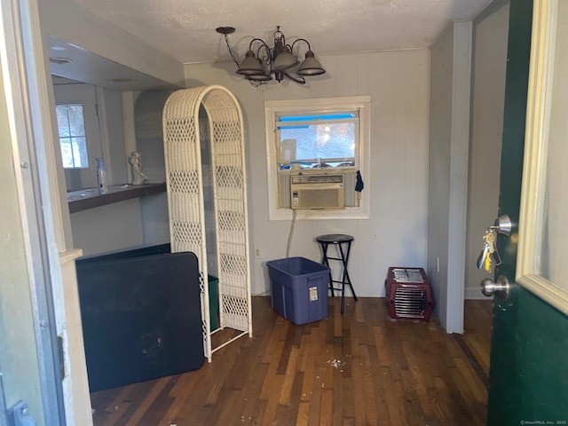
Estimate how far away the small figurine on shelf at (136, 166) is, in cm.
345.3
